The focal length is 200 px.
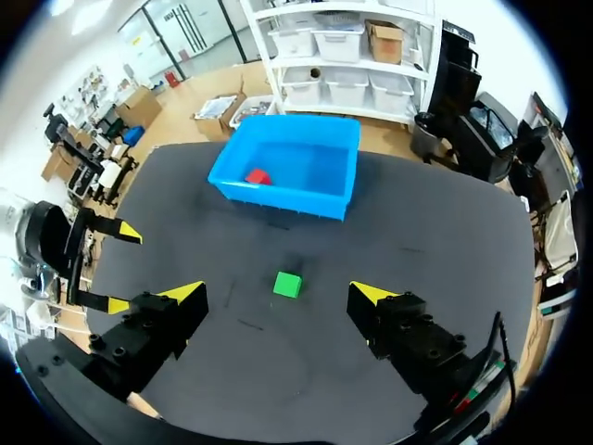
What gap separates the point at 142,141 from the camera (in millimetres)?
2030

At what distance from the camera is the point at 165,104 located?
243.0 cm

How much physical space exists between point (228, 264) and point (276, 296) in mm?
96

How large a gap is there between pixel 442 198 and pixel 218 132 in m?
1.593

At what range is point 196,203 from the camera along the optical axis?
37.7cm

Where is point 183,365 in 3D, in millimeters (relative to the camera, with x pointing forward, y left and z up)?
(238, 181, -266)

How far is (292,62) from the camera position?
3.222 feet

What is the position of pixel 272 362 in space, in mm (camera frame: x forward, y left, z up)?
(223, 18, -210)

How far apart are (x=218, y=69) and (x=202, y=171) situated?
11.260ft

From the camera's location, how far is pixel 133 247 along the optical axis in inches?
14.54

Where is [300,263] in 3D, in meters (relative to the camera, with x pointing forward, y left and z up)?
(0.281, -0.022, -0.069)

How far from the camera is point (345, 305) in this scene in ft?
0.791

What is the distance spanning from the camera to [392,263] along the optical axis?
9.79 inches

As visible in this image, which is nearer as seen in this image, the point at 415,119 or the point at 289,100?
the point at 415,119

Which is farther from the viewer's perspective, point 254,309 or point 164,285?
point 164,285

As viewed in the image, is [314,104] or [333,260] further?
[314,104]

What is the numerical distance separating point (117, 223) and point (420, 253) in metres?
0.439

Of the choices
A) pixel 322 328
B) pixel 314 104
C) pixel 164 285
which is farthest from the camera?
pixel 314 104

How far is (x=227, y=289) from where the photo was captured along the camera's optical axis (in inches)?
11.30

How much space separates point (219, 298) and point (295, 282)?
0.133m

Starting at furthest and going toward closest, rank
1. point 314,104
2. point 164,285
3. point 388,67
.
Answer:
point 314,104 > point 388,67 > point 164,285

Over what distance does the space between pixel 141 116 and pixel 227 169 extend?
300.3cm

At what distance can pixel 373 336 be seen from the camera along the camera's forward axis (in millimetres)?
72
